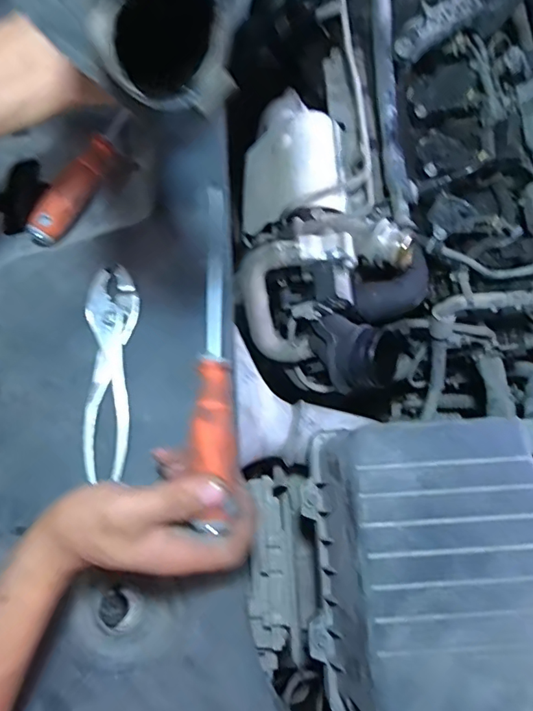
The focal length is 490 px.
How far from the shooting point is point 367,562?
1.100 ft

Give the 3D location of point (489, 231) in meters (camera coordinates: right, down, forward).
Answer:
(0.255, -0.141, 0.561)

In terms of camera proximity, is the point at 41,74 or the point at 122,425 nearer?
the point at 41,74

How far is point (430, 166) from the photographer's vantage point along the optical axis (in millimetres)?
591

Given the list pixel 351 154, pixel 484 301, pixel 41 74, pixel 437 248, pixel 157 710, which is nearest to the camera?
pixel 41 74

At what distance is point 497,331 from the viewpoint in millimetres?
598

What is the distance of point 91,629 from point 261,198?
1.634ft

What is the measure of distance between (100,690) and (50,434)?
198 mm

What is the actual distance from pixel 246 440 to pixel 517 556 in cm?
24.4

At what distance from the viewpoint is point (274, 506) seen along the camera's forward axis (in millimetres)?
429

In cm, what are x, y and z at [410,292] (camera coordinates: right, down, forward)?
(16.2, -7.0, 55.2)

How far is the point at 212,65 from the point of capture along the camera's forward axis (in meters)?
0.203

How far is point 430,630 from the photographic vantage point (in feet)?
1.061

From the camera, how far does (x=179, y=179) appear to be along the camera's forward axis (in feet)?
1.534

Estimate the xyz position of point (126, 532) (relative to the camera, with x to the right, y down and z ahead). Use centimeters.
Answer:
(-8.3, 10.6, 29.3)

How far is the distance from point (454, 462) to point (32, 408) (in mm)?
339

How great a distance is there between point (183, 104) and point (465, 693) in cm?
37.6

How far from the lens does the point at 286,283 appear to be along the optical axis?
590 mm

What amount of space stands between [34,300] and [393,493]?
1.130ft

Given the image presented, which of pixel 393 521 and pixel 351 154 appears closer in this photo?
pixel 393 521

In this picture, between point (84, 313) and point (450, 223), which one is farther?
point (450, 223)

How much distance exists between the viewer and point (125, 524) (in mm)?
293

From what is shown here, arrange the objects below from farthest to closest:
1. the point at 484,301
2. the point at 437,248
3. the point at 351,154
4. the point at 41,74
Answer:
the point at 351,154, the point at 437,248, the point at 484,301, the point at 41,74
